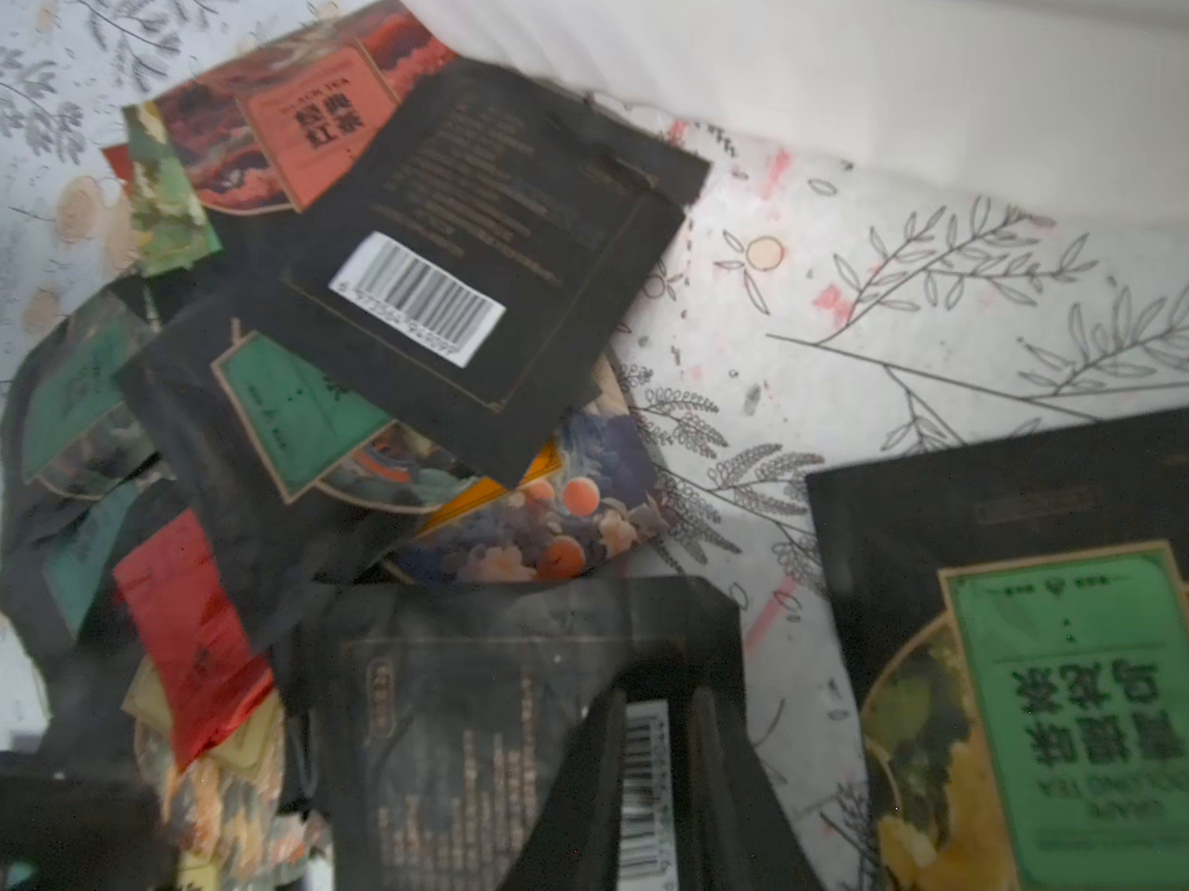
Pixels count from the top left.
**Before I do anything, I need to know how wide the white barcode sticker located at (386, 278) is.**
16 millimetres

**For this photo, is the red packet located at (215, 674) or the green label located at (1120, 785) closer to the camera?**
The green label

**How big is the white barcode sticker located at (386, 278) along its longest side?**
37 millimetres

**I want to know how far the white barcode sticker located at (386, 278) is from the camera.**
116 millimetres

